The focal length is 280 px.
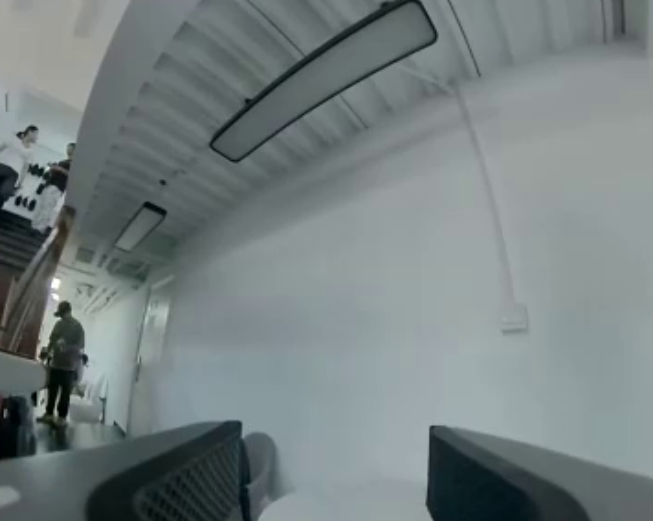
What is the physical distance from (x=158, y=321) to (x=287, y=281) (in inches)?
83.86

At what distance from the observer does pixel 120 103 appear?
120.4 centimetres

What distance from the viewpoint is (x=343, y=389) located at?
1091 millimetres

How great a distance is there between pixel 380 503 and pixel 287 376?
2.597 feet

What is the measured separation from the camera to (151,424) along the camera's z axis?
2220 mm

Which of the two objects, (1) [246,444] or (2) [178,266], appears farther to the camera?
(2) [178,266]

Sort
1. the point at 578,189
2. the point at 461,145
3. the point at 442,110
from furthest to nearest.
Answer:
the point at 442,110 > the point at 461,145 > the point at 578,189

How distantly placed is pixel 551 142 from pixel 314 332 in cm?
133.2

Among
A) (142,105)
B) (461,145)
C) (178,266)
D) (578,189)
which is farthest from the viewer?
(178,266)

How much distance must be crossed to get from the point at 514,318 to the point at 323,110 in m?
1.447

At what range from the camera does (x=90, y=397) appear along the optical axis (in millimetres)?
4013

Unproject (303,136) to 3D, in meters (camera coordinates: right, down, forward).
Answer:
(-0.148, -0.803, 1.729)

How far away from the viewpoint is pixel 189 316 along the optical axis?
2.280 m

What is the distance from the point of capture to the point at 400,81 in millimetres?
1324

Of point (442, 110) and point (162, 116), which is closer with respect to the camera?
point (442, 110)

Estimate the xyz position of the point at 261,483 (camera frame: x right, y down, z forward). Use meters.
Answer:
(-0.303, 1.005, 1.003)

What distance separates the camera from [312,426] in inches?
43.83

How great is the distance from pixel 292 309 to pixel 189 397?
4.126 feet

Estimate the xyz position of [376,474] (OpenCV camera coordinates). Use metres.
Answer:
(0.192, 0.807, 0.857)

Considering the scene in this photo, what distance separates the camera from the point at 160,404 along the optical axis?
2.183 m

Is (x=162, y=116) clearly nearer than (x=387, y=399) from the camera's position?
No

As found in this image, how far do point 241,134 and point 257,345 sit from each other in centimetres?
115.5

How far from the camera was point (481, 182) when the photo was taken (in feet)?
3.386
